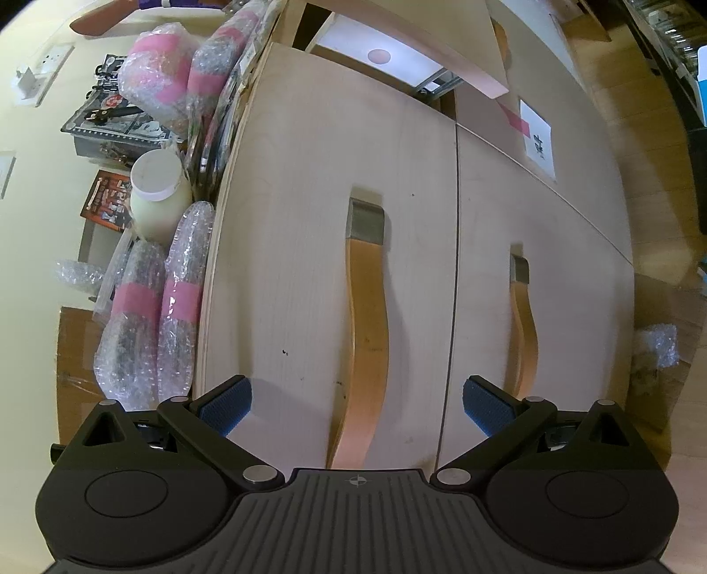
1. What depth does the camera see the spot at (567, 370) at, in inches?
The camera is 12.7 inches from the spot at (567, 370).
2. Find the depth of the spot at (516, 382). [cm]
That's 24.7 centimeters.
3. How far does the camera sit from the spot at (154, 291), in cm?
19.2 centimeters from the camera.
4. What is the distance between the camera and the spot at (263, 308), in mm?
That's 157 millimeters.
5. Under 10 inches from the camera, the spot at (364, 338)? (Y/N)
Y
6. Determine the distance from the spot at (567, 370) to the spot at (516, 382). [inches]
That's roughly 5.4 inches.
